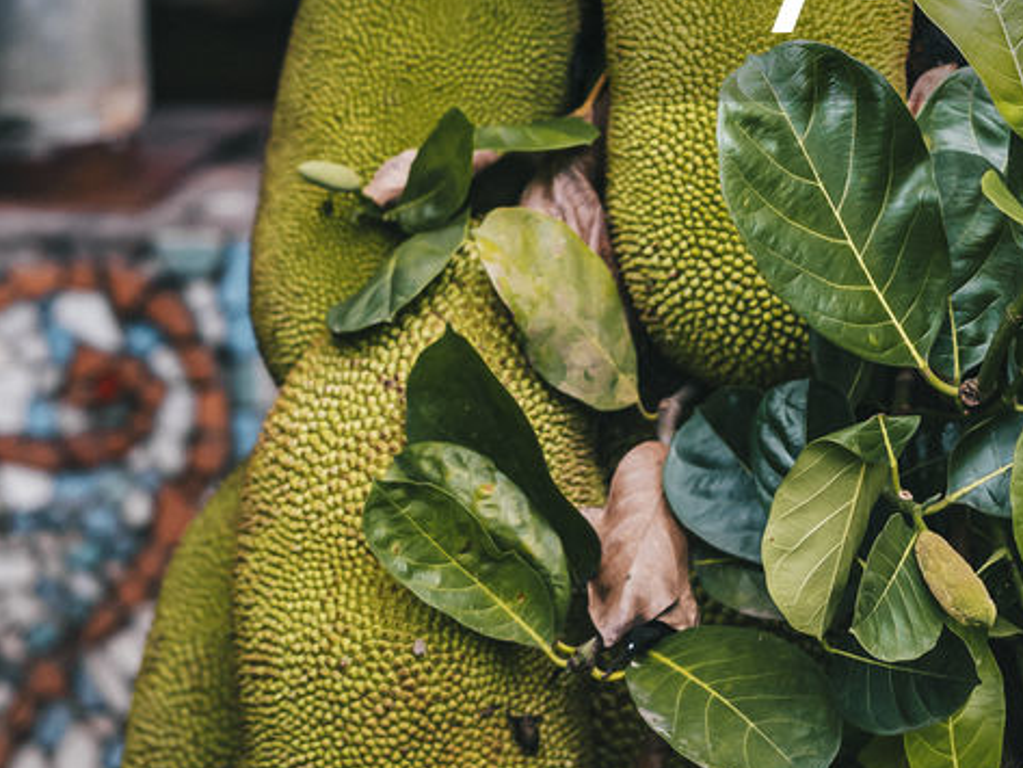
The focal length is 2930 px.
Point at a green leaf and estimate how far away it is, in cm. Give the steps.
Location: (835, 202)
Edge pixels: (766, 55), (915, 366)
Apparent size = √((915 − 766)² + (366 − 55)²) = 345 px
Real size ≈ 13.5 cm
Depth = focal length × real size ÷ apparent size = 2930 × 13.5 ÷ 345 = 114.7 cm
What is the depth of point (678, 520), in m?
1.222
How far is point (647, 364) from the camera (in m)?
1.278
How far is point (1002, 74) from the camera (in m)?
1.155
